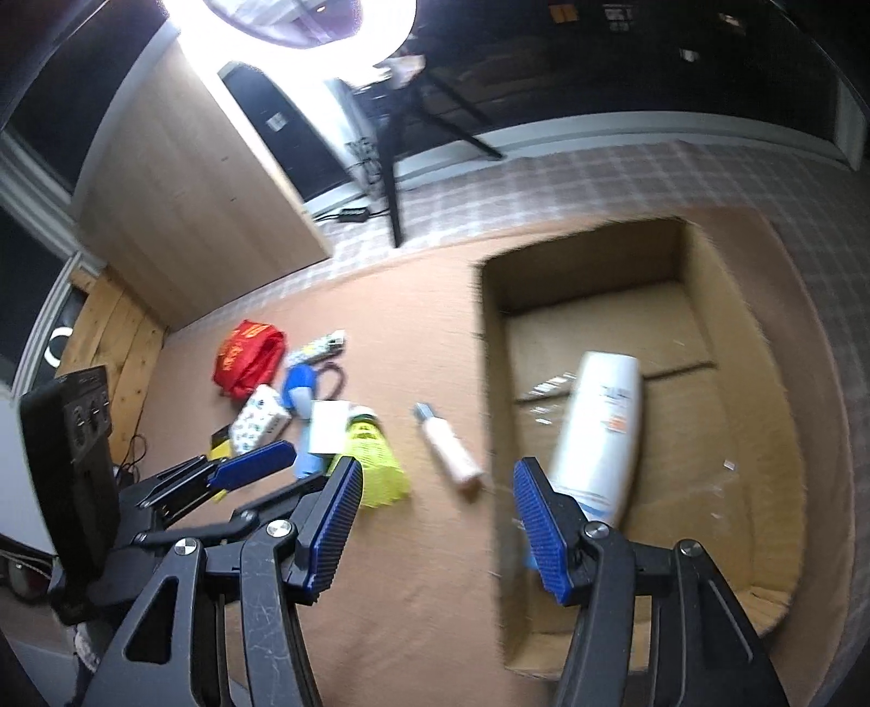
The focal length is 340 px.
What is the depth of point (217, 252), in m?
0.400
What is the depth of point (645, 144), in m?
0.271
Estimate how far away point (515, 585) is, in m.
0.146
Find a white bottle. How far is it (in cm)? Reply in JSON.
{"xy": [463, 470], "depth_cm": 19.9}
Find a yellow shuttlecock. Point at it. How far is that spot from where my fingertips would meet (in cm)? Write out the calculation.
Where the fingertips would meet: pixel (440, 469), depth: about 12.9 cm
Yellow shuttlecock: pixel (385, 482), depth: about 21.1 cm
Ahead = object depth - fingertip depth = 21.1 - 12.9 = 8.2 cm
Right of the fingertips: about -3.5 cm
Down from the fingertips: about 3.2 cm
Straight-line distance = sqrt(ahead^2 + right^2 + down^2) = sqrt(8.2^2 + (-3.5)^2 + 3.2^2) = 9.5 cm
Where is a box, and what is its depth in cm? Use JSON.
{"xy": [647, 290], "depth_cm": 20.4}
